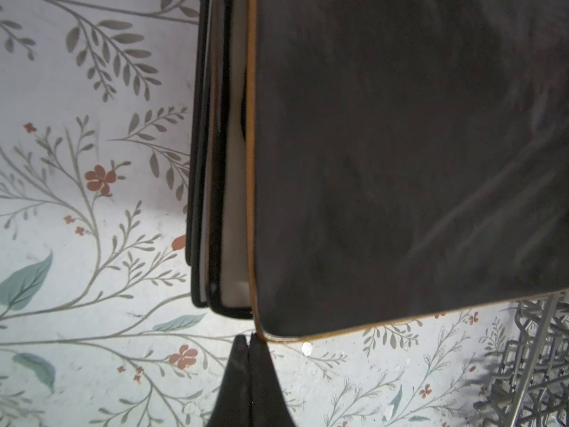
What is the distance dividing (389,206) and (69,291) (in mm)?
158

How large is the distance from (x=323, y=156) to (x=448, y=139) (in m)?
0.070

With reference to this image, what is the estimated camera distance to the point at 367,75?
0.102m

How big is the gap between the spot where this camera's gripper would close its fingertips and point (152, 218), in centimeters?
7.6

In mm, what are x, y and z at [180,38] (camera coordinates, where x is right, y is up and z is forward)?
(-49, 77, 105)

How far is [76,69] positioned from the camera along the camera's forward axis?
0.301 feet

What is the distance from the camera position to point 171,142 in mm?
113

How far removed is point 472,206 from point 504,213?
2.2 centimetres

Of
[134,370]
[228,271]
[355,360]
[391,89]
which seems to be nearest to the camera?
[228,271]

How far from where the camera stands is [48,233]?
99 mm

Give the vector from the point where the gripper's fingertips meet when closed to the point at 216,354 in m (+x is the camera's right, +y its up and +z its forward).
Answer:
(-0.030, -0.034, 0.054)

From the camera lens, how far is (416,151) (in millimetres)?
116

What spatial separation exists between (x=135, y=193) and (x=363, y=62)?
11.7 centimetres

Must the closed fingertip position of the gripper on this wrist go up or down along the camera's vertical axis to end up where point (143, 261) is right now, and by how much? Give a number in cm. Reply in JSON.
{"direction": "up", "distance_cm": 2.6}

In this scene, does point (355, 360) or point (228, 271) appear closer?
point (228, 271)

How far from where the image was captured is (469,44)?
12.7 cm

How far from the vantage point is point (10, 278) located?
9.6cm

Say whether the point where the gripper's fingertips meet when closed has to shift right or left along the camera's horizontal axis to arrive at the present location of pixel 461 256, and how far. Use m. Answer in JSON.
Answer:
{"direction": "right", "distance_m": 0.096}

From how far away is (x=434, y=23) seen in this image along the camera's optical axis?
11.6 cm

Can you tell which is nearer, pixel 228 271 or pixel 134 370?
pixel 228 271

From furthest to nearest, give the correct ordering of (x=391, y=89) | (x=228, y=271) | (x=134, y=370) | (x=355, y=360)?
(x=355, y=360), (x=134, y=370), (x=391, y=89), (x=228, y=271)

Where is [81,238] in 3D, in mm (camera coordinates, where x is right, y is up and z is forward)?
(-100, -12, 105)

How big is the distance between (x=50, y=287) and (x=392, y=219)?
164 millimetres

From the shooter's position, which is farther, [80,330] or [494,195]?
[494,195]

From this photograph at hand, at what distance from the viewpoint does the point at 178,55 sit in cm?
10.6

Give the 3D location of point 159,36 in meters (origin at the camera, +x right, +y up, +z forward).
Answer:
(-0.057, 0.076, 0.102)

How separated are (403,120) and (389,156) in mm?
17
